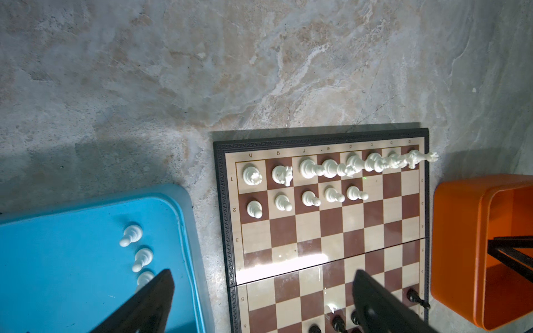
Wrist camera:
[request] Is the statement 'the white pawn located at (134, 230) is to the left of the gripper, as the camera sees it' true or false?
[reply] true
[request] Between the blue tray located at (69, 279) and the image centre, which has the smaller pixel x-coordinate, the centre or the object?
[reply] the object
